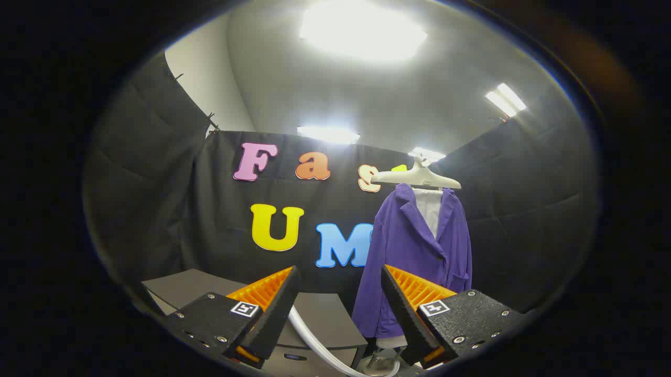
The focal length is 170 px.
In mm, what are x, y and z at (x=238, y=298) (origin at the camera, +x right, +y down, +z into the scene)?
(-64, 75, 75)

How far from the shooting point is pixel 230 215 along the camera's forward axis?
0.82 meters

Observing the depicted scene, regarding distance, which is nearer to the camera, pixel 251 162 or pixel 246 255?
pixel 246 255

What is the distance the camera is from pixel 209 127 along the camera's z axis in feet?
3.19

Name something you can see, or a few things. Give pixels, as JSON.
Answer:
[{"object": "pale hose", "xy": [314, 340]}, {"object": "pale hanger", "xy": [417, 178]}]

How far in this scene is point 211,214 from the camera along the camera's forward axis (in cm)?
77.4

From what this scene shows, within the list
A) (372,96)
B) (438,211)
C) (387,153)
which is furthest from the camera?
(372,96)

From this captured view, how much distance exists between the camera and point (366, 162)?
4.111ft

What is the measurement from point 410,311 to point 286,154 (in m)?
1.16

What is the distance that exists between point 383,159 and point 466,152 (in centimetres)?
67.2

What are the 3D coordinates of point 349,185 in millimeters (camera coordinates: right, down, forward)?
(65, -78, 1133)

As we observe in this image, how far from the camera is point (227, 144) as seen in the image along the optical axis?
0.95 metres

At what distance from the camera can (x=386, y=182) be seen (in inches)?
22.17

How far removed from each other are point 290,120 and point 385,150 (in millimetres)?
1849

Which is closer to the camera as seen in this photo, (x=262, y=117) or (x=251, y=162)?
(x=251, y=162)

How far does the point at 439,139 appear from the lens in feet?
8.69

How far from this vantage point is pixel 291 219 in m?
0.94

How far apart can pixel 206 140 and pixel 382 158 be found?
4.488 feet
